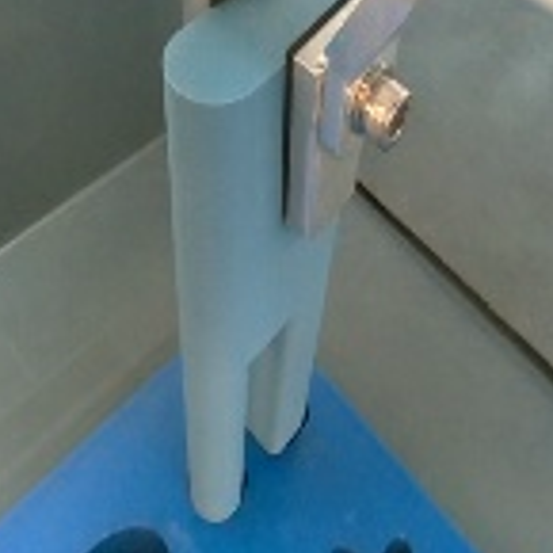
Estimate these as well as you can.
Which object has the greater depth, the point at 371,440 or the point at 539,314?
point at 539,314

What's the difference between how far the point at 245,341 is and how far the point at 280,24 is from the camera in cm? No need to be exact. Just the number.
4

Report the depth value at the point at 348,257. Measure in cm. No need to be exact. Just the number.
37

